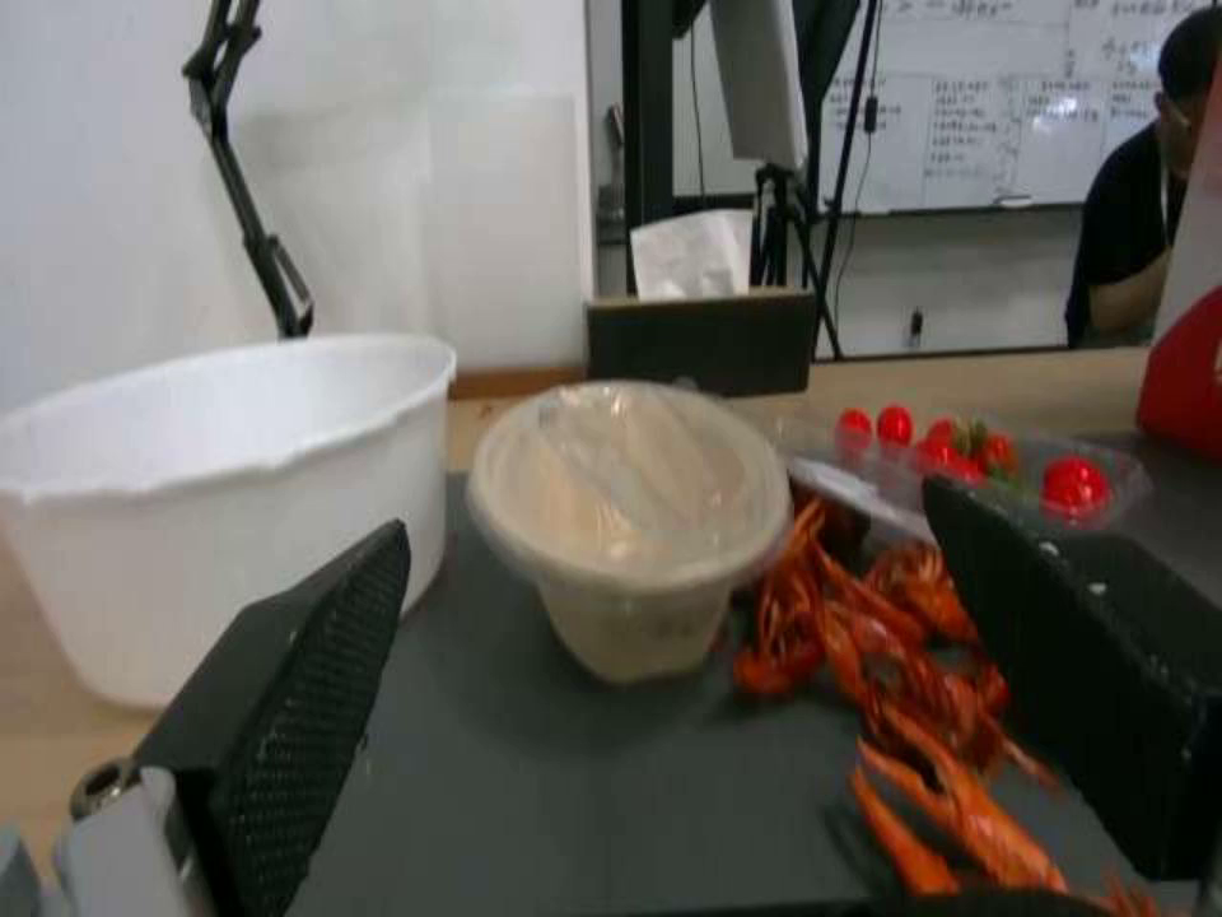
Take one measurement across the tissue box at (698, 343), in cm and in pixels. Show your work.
True span ≈ 22.9 cm
Edge pixels: (588, 348), (811, 339)
Span in the image = sqrt((811 - 588)^2 + (348 - 339)^2) = 223 px
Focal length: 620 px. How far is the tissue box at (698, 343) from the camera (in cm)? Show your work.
Depth = focal length * true span / span in the image = 620 * 22.9 / 223 = 63.7 cm
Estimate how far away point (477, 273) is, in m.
0.672
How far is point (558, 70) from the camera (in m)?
0.659
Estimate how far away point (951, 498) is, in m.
0.110
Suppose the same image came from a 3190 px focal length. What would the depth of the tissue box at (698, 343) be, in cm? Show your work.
Depth = focal length * true span / span in the image = 3190 * 22.9 / 223 = 327.6 cm
